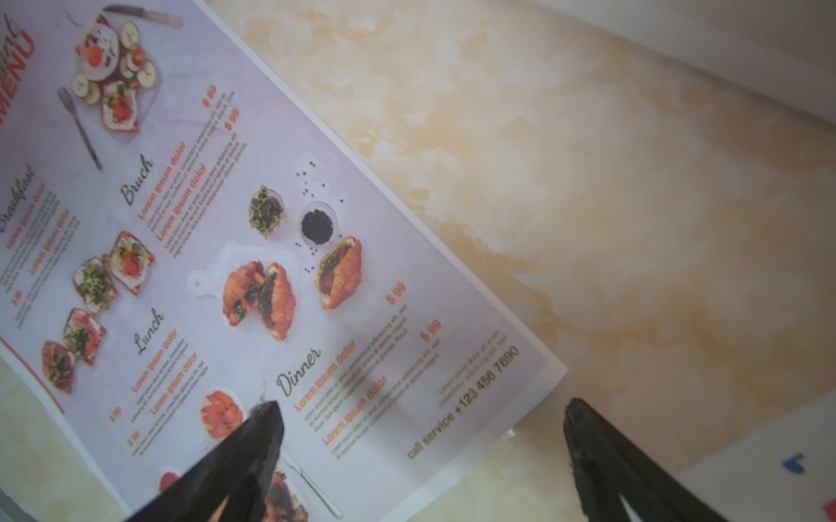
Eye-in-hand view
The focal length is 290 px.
Question: What planar move lines the claw up with the paper near (x=230, y=222), no forward motion? (in cm)
Answer: 8.3 cm to the left, 4.2 cm up

Question: Range to the paper near (x=230, y=222)? (in cm)
Answer: Roughly 12.7 cm

